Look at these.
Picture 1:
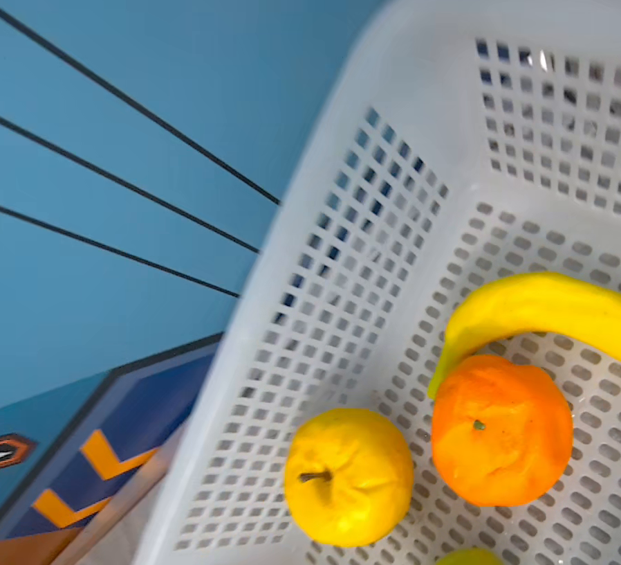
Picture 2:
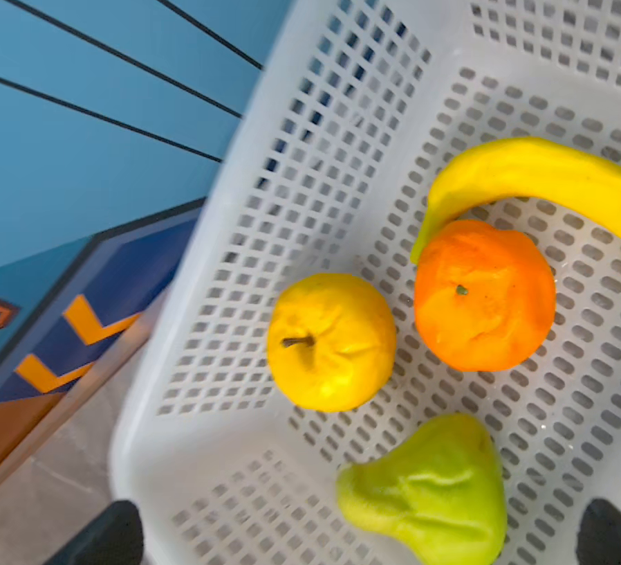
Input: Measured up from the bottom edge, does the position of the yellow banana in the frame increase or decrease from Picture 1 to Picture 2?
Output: increase
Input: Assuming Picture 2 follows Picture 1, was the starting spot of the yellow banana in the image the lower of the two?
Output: yes
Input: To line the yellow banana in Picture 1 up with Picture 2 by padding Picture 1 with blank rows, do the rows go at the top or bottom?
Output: bottom
